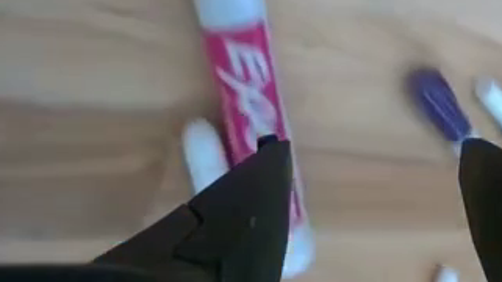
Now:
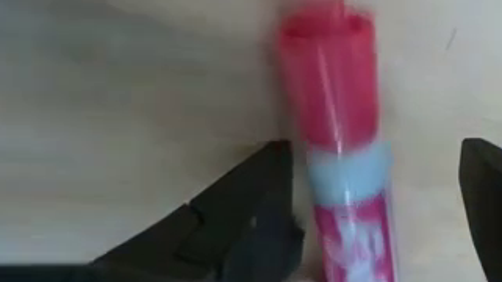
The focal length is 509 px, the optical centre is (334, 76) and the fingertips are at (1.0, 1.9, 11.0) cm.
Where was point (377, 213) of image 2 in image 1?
[260, 43]
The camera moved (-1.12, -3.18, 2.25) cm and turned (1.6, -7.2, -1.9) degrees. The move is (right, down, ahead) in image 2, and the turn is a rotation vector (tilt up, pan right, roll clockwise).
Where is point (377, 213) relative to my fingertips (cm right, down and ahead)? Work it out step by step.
Same point in image 1: (260, 43)
Lens distortion: small
Without the rotation = (260, 43) rotated by (-1.6, 7.2, 1.9) degrees = (325, 56)
Shift in y = 56 - 213 = -157 px
Pixels from centre = 56 - 76 = -20 px
Depth = (focal length * move down - pixels from centre * move ahead) / shift = (509 * (-3.18) - (-20) * 2.25) / (-157) = (-1618.62 - (-45)) / (-157) = -1573.62 / (-157) = 10.0 cm
Right of the camera = (x - centre x) * depth / focal length = (377 - 334) * 10.0 / 509 = 0.8 cm
Down from the camera = (y - centre y) * depth / focal length = (213 - 76) * 10.0 / 509 = 2.7 cm
From the fingertips = (right, down, depth) - fingertips = (0.8, 2.7, 10.0) - (1.0, 1.9, 11.0) = (-0.2, 0.8, -1.0) cm
Is that point where the fingertips would close? yes
